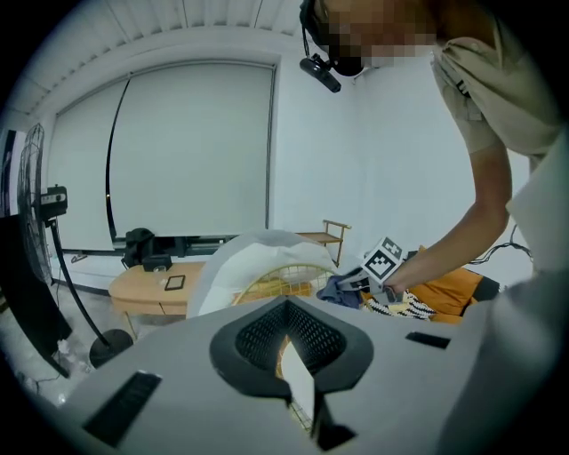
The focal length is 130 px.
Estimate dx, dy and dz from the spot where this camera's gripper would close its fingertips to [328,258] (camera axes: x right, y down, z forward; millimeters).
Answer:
(228, 104, 570)

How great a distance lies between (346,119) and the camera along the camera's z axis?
1227 millimetres

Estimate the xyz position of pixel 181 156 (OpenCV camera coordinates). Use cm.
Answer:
(-94.6, -66.7, 98.3)

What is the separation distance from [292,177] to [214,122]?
0.94 m

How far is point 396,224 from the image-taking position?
3.619 feet

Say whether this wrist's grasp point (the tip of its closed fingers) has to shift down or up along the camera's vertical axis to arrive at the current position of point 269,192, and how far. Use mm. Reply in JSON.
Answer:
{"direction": "up", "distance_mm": 396}

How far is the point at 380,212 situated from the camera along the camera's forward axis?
1254 mm

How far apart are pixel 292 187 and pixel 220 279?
1.00 meters

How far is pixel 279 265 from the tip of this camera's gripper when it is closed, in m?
0.47

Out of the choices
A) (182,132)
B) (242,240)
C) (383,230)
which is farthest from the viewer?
(383,230)

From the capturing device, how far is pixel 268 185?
1.25 meters

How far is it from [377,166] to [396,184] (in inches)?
11.67

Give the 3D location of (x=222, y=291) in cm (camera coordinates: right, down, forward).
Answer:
(-24.8, 25.9, 49.0)

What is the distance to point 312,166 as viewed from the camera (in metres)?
1.24

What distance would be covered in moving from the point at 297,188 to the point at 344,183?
22.80 inches

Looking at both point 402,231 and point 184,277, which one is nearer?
point 184,277

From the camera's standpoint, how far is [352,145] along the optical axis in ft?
4.31

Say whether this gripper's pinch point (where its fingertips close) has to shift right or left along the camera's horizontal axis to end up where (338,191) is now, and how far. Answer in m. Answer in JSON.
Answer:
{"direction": "right", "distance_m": 0.588}

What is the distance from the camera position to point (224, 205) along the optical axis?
1220 millimetres

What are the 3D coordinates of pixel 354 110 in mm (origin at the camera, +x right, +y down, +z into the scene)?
(875, -1465, 1230)

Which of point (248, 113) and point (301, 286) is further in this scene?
point (248, 113)

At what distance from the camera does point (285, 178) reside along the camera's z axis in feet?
3.89

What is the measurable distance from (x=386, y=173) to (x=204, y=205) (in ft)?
6.05

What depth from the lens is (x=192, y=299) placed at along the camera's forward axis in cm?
49.8

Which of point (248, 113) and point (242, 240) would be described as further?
point (248, 113)

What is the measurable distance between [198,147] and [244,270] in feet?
4.02

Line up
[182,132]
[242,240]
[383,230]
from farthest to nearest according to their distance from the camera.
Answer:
[383,230], [182,132], [242,240]
